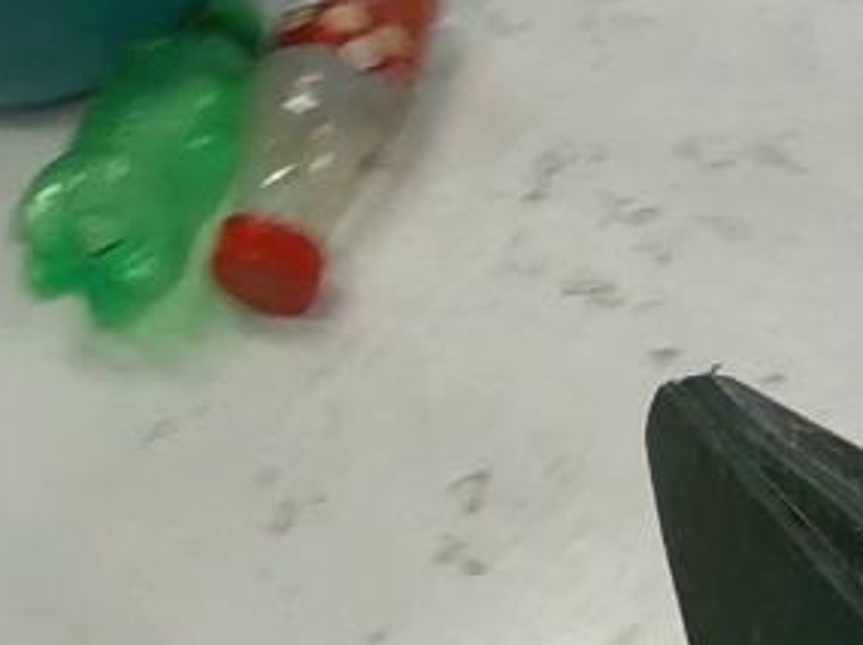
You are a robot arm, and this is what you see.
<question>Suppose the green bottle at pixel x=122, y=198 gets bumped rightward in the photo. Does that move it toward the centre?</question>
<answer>Yes.</answer>
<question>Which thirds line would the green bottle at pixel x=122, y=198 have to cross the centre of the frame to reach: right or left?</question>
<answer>Right.</answer>
